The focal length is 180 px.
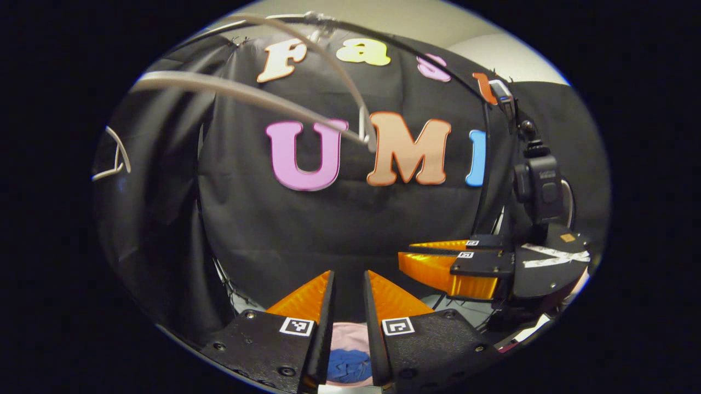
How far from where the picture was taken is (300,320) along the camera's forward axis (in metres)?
0.062

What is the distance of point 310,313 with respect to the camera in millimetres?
74

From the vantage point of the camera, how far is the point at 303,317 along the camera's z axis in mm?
70

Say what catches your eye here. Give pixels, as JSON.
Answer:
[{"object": "pink laundry hamper", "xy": [344, 334]}, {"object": "blue garment", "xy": [345, 365]}]
